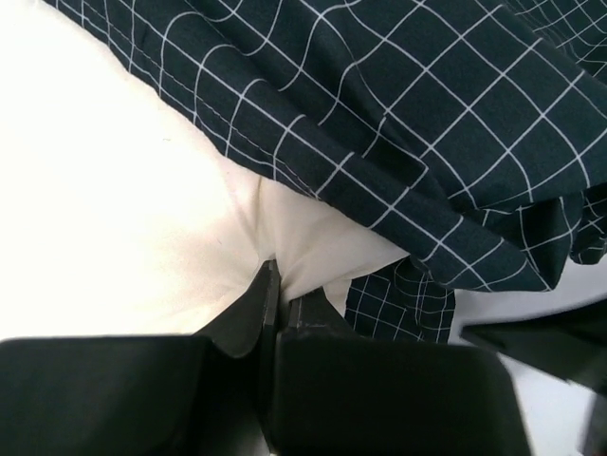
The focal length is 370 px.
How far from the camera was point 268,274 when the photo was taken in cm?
12.5

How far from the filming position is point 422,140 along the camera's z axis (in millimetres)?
140

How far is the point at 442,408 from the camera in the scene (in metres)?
0.029

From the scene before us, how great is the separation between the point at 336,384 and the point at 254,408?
0.117ft

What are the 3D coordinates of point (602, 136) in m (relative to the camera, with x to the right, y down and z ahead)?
(0.114, -0.036, 0.139)

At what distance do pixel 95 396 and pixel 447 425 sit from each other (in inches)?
1.10

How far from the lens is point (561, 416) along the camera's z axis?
30.8cm

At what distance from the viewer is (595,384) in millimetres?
214

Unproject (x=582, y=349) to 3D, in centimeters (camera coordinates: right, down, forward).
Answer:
(15.3, 6.4, 20.0)

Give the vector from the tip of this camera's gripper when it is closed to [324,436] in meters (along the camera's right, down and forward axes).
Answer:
(0.008, -0.001, -0.122)

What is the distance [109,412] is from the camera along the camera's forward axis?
0.029 m

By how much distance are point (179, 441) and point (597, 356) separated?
0.243 m

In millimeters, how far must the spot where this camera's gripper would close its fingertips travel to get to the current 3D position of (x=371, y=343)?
117

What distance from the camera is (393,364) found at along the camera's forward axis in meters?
0.031

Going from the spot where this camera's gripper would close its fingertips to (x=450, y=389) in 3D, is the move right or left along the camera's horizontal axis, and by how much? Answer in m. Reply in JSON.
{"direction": "right", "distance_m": 0.018}

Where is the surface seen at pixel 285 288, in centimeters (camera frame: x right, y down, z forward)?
(-0.5, 1.7, 11.1)

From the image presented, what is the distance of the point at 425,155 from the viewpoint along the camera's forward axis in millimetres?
140

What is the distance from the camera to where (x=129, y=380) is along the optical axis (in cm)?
3.0

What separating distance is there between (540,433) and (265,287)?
327 mm

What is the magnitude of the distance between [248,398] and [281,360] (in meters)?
0.027
